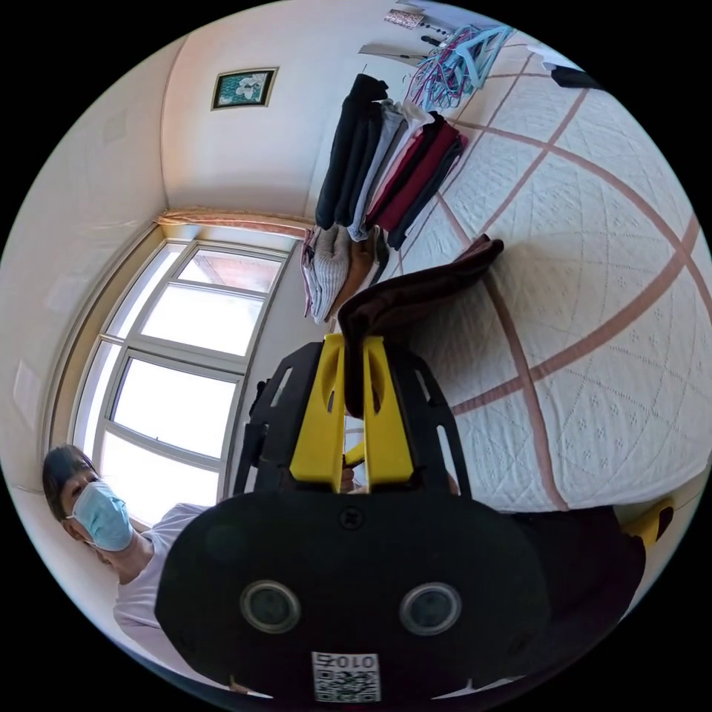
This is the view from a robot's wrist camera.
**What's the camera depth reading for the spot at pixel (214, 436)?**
154.7 cm

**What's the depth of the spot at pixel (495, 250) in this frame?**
22.5 cm

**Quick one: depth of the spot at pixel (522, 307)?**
19.4 cm

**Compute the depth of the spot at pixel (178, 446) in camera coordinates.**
139.3 cm

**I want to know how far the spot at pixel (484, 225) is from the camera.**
26.0 cm

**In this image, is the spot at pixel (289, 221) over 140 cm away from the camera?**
Yes

